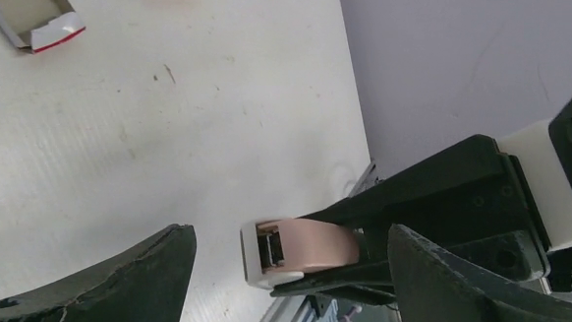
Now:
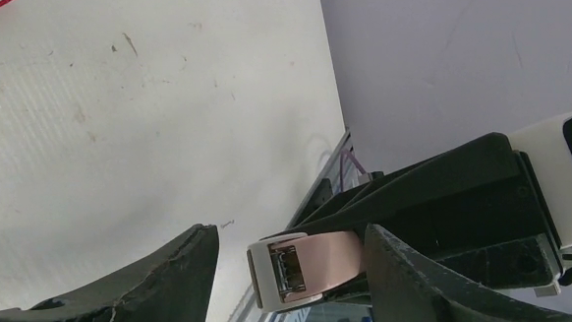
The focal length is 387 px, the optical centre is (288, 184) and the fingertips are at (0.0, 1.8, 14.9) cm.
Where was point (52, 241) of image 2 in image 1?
[93, 245]
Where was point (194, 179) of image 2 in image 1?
[220, 195]
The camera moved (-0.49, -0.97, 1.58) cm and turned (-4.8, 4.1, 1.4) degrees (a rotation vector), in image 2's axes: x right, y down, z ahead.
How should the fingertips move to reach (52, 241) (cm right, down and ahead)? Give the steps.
In image 1: (93, 245)
Lens distortion: small
With the camera's turn undone = (93, 245) rotated by (4.8, -4.1, -1.4) degrees = (60, 219)
Parallax in y = 219 - 241 = -22 px
Pixels from centre = 219 - 184 = 35 px
Depth = (focal length * move down - pixels from centre * move ahead) / parallax = (387 * (-0.97) - 35 * 1.58) / (-22) = (-375.39 - 55.3) / (-22) = -430.69 / (-22) = 19.6 cm
Right of the camera = (x - centre x) * depth / focal length = (52 - 288) * 19.6 / 387 = -12.0 cm
Down from the camera = (y - centre y) * depth / focal length = (241 - 184) * 19.6 / 387 = 2.9 cm
Offset = (right, down, depth) - fingertips = (-12.0, 2.9, 19.6) - (0.0, 1.8, 14.9) = (-12.0, 1.1, 4.7) cm
Between the fingers? no
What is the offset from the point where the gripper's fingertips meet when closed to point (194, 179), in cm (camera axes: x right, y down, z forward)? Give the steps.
In image 1: (220, 195)
Lens distortion: small, but there's too little parallax to triangulate reliably
Depth ≈ 30.6 cm
Right of the camera = (x - centre x) * depth / focal length = (194 - 288) * 30.6 / 387 = -7.4 cm
Down from the camera = (y - centre y) * depth / focal length = (179 - 184) * 30.6 / 387 = -0.4 cm
Offset = (right, down, depth) - fingertips = (-7.4, -0.4, 30.6) - (0.0, 1.8, 14.9) = (-7.4, -2.2, 15.7) cm
Between the fingers? no
